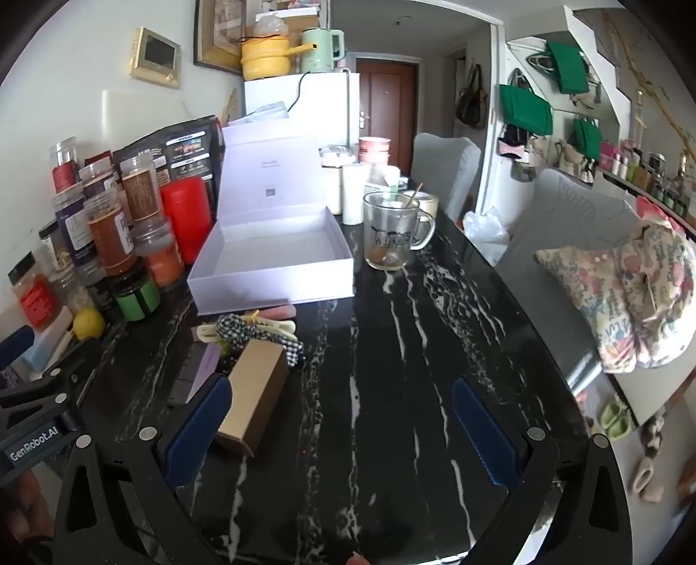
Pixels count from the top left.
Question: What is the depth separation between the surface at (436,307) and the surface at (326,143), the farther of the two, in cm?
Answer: 69.5 cm.

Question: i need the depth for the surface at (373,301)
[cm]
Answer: 35.8 cm.

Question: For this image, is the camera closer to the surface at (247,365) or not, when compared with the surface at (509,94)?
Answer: Yes.

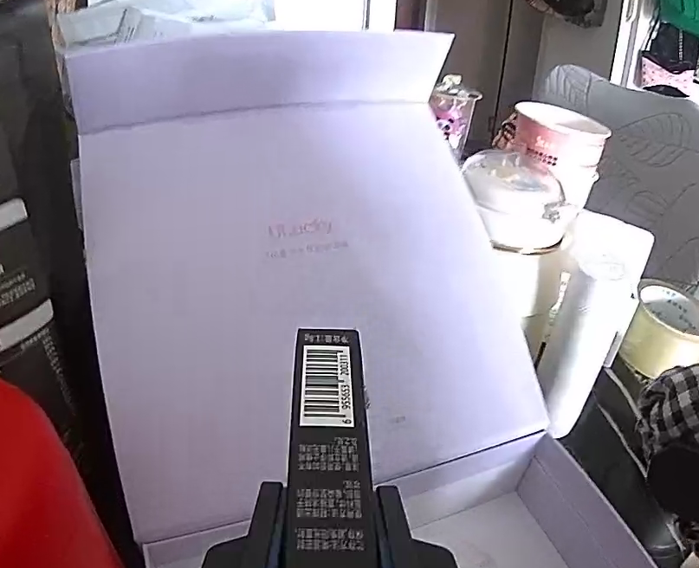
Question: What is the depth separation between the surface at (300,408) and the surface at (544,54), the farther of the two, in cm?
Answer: 203.8 cm.

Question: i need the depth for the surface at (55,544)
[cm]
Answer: 12.3 cm.

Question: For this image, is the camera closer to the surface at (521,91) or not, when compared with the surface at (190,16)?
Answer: No.

